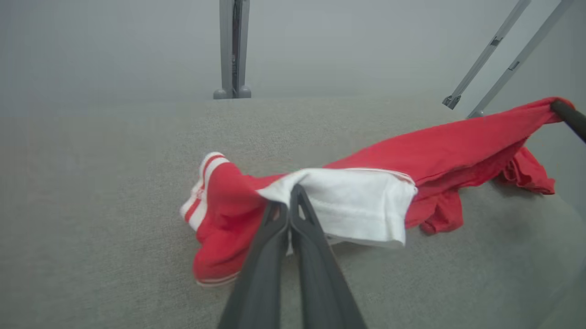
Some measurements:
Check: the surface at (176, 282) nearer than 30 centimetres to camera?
yep
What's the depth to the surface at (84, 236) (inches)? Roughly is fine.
8 inches
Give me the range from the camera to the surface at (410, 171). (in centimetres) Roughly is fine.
20 centimetres
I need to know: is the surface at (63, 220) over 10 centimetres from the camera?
yep
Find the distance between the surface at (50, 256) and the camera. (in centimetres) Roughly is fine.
18 centimetres
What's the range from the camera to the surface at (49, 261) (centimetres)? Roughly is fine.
18 centimetres
